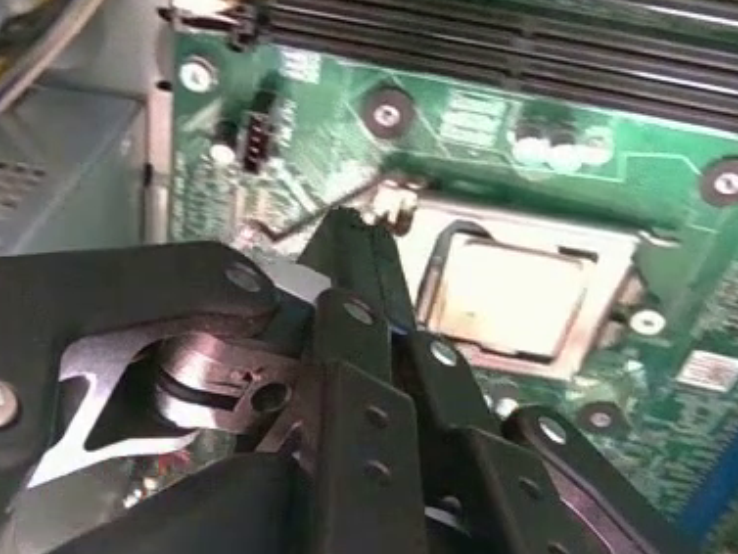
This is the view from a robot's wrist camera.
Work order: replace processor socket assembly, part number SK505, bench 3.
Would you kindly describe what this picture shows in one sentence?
A dark robotic gripper reaches over a green computer board, close to a metal-framed processor socket.
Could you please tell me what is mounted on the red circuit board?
The circuit board is green, not red.
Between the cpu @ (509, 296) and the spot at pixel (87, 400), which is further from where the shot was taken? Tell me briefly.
The cpu @ (509, 296) sits farther back.
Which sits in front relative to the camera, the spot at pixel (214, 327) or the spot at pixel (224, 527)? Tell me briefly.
The spot at pixel (224, 527) is the nearer one.
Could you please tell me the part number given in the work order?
The part number is SK505.
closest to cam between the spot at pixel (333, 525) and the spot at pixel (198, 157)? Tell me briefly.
Pretty sure it's the spot at pixel (333, 525).
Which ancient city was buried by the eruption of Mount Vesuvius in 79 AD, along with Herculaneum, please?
Pompeii
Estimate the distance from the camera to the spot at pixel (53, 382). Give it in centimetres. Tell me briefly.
Around 7.7 cm.
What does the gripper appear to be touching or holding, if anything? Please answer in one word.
Lever
